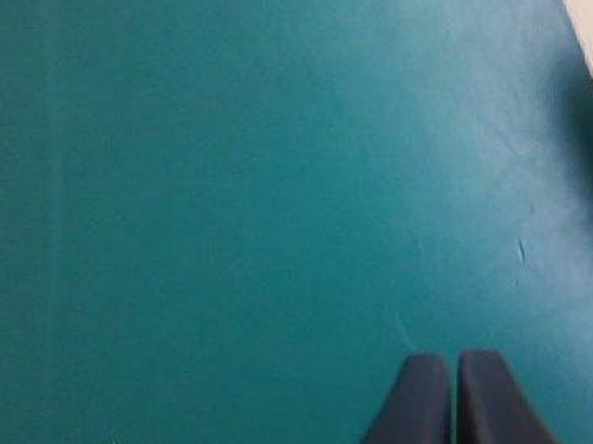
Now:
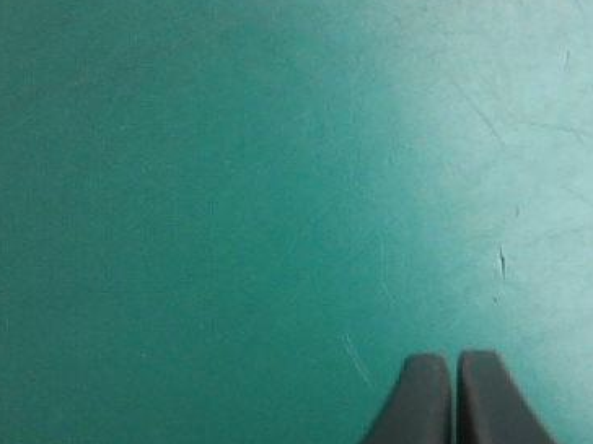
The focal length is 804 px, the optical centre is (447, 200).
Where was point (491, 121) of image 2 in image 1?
[505, 136]
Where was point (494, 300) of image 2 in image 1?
[517, 283]
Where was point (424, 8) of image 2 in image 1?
[444, 46]
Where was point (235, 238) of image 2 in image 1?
[297, 244]
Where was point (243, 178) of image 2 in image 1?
[301, 194]
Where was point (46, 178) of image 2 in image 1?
[136, 203]
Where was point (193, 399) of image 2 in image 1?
[269, 379]
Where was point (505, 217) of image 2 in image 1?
[522, 214]
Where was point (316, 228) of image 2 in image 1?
[365, 232]
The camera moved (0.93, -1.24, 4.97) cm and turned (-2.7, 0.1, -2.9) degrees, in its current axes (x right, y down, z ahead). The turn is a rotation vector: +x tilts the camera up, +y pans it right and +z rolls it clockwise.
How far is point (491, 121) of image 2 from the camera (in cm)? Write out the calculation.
Match in image 1: (505, 136)
Lens distortion: small
Corrected for the turn = (505, 136) rotated by (2.7, -0.1, 2.9) degrees = (508, 101)
Shift in y = 101 - 121 = -20 px
Pixels from centre = 101 - 200 = -99 px
Depth = (focal length × move down - pixels from centre × move ahead) / shift = (804 × (-1.24) - (-99) × 4.97) / (-20) = (-996.96 - (-492.03)) / (-20) = -504.93 / (-20) = 25.2 cm
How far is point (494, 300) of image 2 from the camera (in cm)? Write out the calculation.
Match in image 1: (517, 283)
Lens distortion: small
Corrected for the turn = (517, 283) rotated by (2.7, -0.1, 2.9) degrees = (512, 248)
Shift in y = 248 - 300 = -52 px
Pixels from centre = 248 - 200 = 48 px
Depth = (focal length × move down - pixels from centre × move ahead) / shift = (804 × (-1.24) - 48 × 4.97) / (-52) = (-996.96 - 238.56) / (-52) = -1235.52 / (-52) = 23.8 cm
